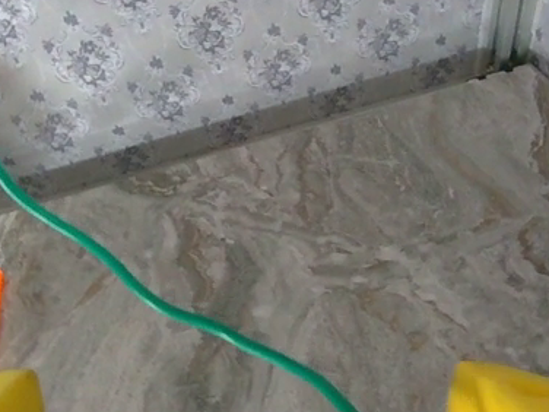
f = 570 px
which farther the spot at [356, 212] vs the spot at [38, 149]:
The spot at [38, 149]
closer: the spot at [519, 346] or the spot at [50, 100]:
The spot at [519, 346]
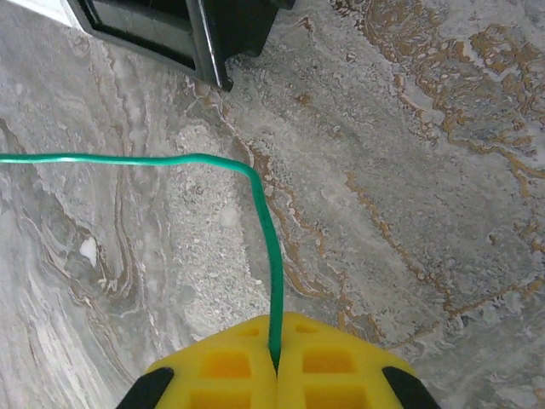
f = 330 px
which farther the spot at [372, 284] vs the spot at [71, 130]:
The spot at [71, 130]
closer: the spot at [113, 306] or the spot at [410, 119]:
The spot at [410, 119]
